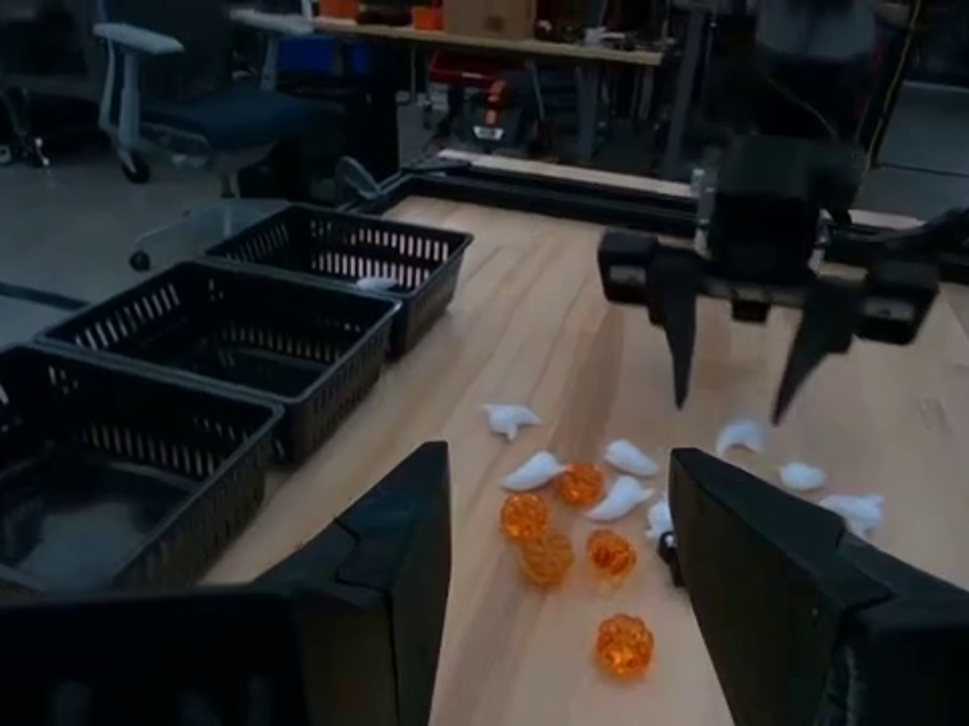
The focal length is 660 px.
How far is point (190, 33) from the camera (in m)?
2.28
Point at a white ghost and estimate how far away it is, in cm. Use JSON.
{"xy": [624, 456], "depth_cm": 35.0}
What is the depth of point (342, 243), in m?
0.49
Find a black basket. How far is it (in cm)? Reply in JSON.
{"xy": [73, 466], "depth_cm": 32.1}
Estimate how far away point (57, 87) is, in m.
3.03
